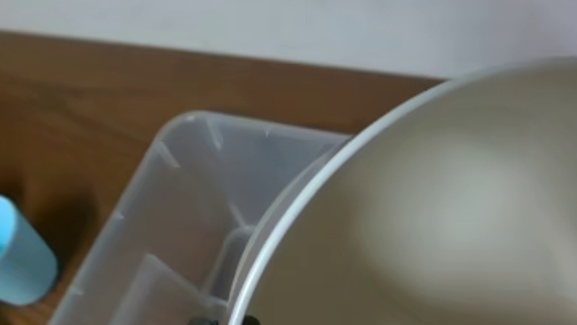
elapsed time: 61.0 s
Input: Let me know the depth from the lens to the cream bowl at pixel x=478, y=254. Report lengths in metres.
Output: Maybe 0.146m.
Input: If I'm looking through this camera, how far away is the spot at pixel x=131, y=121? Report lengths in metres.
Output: Around 0.531m.
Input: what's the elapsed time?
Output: The elapsed time is 61.0 s.
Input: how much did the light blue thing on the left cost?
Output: I can't tell its price from a photo.
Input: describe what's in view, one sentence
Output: A big round cream or beige dish-like object fills the right side in front of a clear plastic container, with a light blue cup-like object at the left edge, all over a brown wooden surface.
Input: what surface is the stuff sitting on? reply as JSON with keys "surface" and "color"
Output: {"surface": "wooden tabletop", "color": "brown"}
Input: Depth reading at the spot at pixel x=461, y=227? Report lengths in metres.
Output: It's roughly 0.143m from the lens.
